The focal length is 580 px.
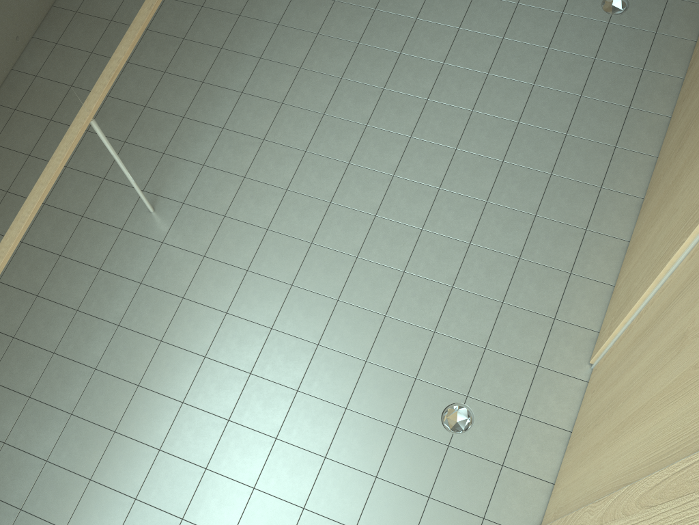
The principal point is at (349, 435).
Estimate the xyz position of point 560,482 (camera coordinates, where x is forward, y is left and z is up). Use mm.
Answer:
(3092, -1123, -248)

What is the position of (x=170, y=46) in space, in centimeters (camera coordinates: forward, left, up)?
(435, 134, 293)

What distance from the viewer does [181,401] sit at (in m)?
3.60

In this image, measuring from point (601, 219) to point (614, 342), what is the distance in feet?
3.54

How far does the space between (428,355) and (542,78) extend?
7.08 feet

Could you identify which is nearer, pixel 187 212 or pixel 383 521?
pixel 383 521

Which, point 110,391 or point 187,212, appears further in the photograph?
point 187,212

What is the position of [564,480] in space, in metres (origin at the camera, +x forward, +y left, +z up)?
(3.01, -1.11, -0.23)

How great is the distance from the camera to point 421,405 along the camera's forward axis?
344 cm

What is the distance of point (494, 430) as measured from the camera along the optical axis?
336cm

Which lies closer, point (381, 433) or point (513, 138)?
point (381, 433)

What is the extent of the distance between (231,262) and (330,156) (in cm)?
101

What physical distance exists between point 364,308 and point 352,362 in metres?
0.37

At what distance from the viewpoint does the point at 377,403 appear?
3.47 meters

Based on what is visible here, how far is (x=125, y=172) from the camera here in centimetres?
361

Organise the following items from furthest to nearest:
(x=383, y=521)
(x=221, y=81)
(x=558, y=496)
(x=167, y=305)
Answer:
1. (x=221, y=81)
2. (x=167, y=305)
3. (x=383, y=521)
4. (x=558, y=496)

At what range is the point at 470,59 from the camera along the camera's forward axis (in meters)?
4.05

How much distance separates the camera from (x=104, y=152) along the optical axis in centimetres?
416

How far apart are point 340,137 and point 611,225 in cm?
188

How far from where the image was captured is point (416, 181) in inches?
151

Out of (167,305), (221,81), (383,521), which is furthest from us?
(221,81)

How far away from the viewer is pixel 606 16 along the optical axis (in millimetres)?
4035

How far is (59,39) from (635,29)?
13.9 feet
